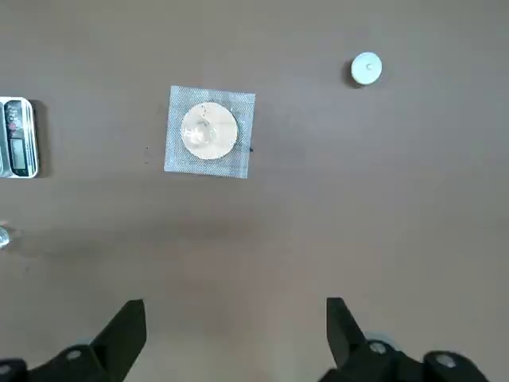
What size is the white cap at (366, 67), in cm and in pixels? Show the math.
Real span: about 5.3 cm
Edges: (366, 52), (366, 84)
Apparent span = 84 - 52 = 32 px
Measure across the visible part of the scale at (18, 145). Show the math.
Real span: about 14.8 cm
Edges: (19, 97), (19, 177)
Apparent span = 177 - 97 = 80 px
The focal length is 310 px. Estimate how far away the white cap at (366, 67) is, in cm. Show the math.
Depth = focal length * real span / apparent span = 310 * 5.3 / 32 = 51.3 cm
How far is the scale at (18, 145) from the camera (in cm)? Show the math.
Depth = focal length * real span / apparent span = 310 * 14.8 / 80 = 57.4 cm
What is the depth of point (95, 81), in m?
0.571
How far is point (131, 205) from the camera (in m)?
0.608
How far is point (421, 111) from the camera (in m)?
0.566
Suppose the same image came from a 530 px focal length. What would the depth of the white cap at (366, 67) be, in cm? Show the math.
Depth = focal length * real span / apparent span = 530 * 5.3 / 32 = 87.8 cm
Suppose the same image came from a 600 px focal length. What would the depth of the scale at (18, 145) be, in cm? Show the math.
Depth = focal length * real span / apparent span = 600 * 14.8 / 80 = 111.0 cm
